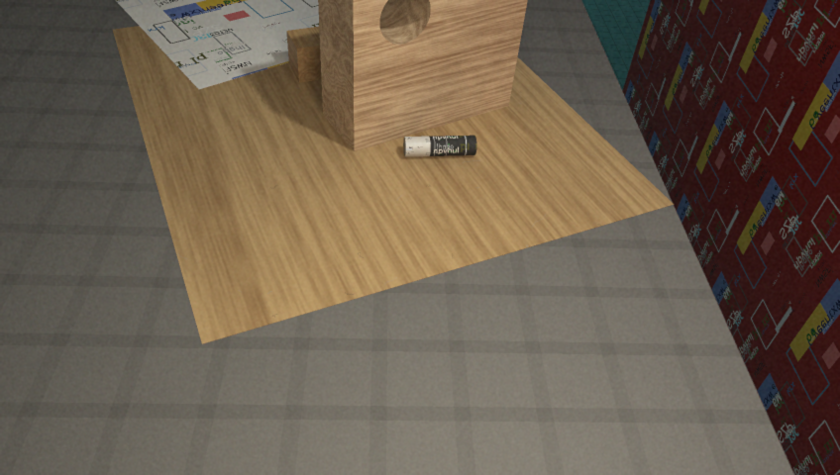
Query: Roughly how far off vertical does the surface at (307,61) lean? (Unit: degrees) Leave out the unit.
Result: 0
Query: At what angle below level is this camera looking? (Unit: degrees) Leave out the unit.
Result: 44
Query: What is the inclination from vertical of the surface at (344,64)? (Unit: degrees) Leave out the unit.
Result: 0
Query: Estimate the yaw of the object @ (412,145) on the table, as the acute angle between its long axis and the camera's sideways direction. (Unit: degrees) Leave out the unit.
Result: 7
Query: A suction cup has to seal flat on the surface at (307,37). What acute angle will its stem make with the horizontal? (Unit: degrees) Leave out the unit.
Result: 90
